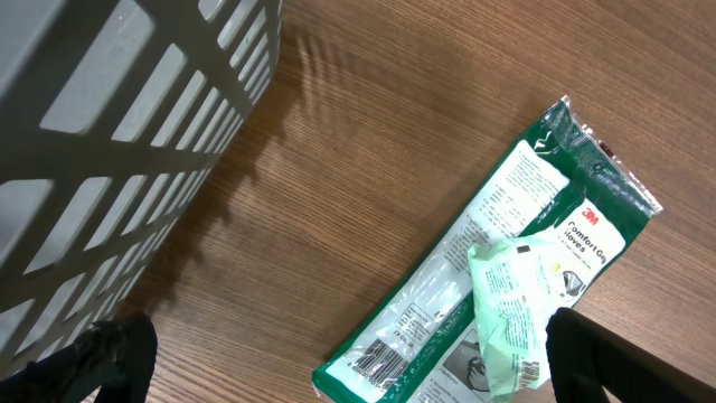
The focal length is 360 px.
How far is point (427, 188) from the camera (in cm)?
29.5
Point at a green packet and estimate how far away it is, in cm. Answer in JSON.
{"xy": [561, 186], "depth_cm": 29.6}
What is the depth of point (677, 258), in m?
0.328
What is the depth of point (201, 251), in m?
0.275
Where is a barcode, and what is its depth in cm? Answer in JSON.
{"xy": [382, 365], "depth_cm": 28.1}
